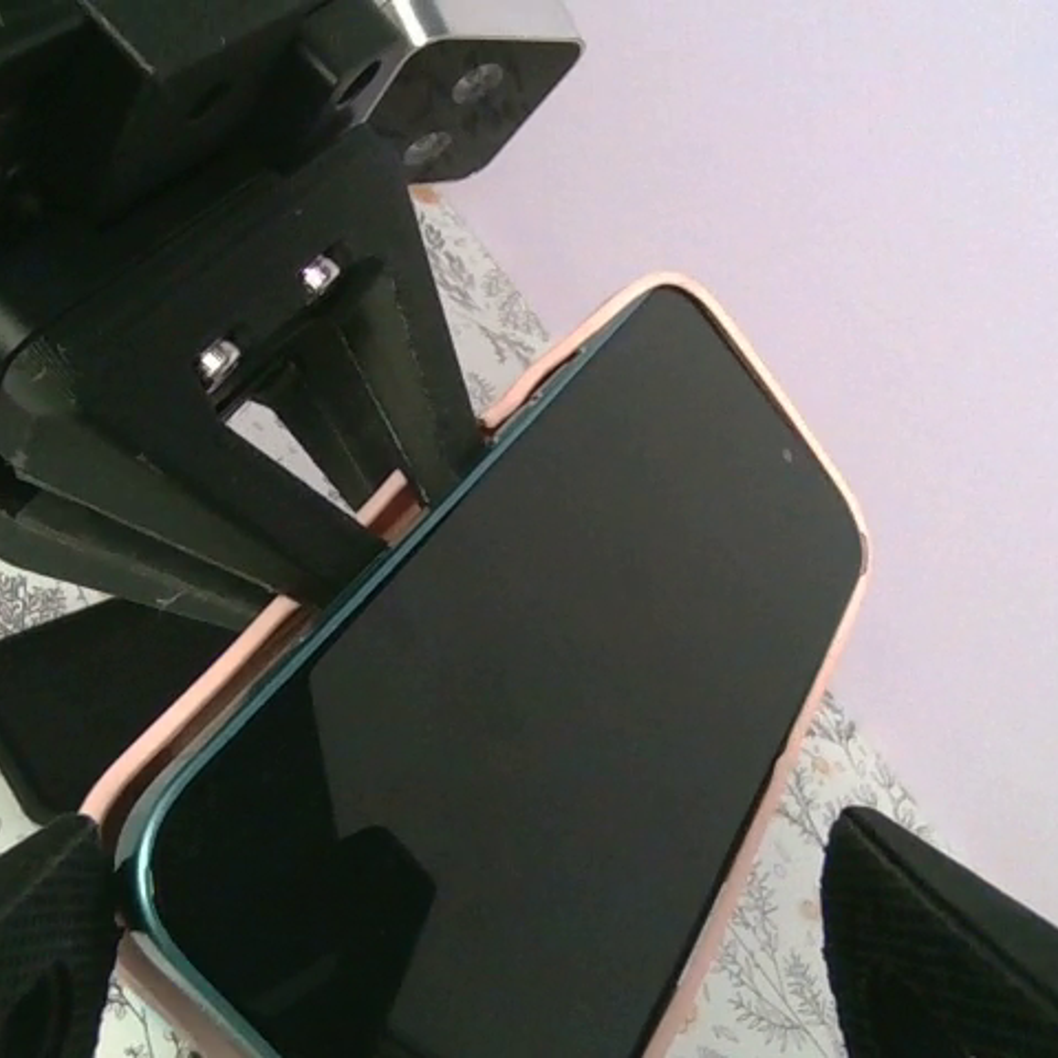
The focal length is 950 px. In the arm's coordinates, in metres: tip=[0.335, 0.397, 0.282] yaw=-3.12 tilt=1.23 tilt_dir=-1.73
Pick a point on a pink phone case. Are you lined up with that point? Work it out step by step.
Pink phone case: at (164, 992)
Where the gripper would land if lowered vertically: (406, 931)
Error right in the image ≈ -0.025 m
Error up in the image ≈ -0.009 m
Image right, in the arm's axes = (cos(yaw), sin(yaw)) = (cos(-3.12), sin(-3.12)) = (-1.000, -0.022)
Image up, in the arm's axes = (-sin(yaw), cos(yaw)) = (0.022, -1.000)
Move = error right × image right + error up × image up = -0.025 × (-1.000, -0.022) + (-0.009) × (0.022, -1.000) = (0.025, 0.010) m
Goal = tip + move = (0.335, 0.397) + (0.025, 0.010) = (0.360, 0.407) m
Length of the move = √(0.025² + 0.010²) = 0.027 m
Lined up (within 0.02 m)? 0.027 ≥ 0.02, so no
